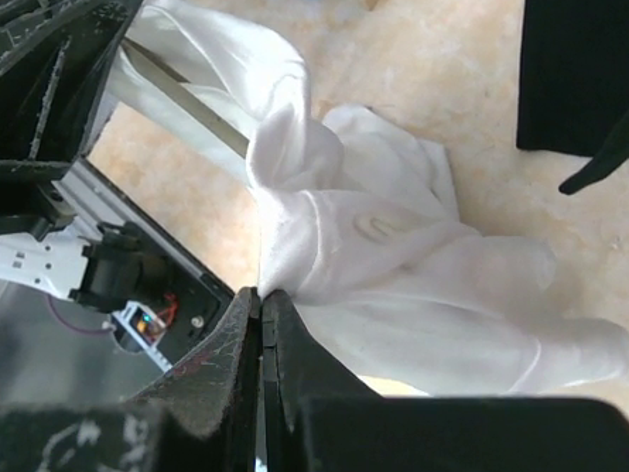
Q: How far into the scene is pixel 621,233, counting from the camera? Measure in cm. Just the number.
A: 50.9
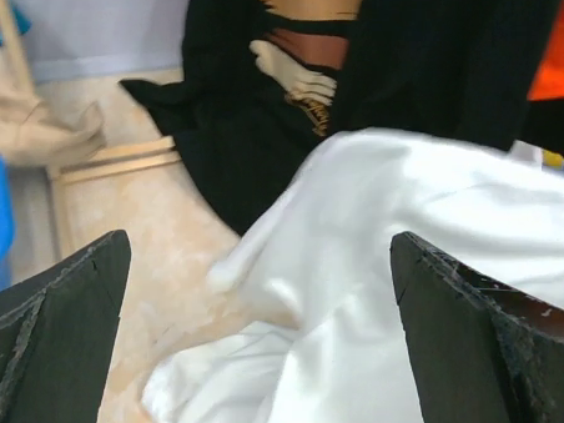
Q: How far into the scene is pixel 497,404, counting from the camera? Measure in cm. Just the number.
A: 8.7
